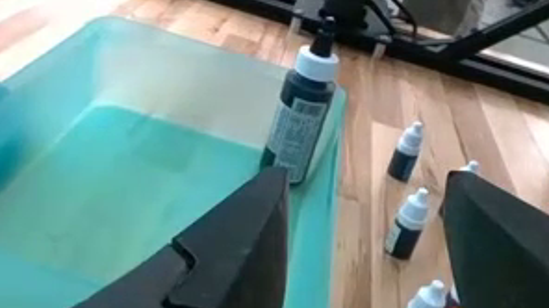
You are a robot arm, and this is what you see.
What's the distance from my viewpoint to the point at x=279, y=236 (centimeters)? 9
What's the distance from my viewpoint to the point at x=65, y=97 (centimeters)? 42
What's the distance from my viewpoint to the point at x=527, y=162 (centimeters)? 58
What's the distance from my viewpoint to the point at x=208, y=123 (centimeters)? 47
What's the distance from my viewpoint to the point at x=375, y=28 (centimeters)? 75
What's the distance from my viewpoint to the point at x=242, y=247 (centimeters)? 8
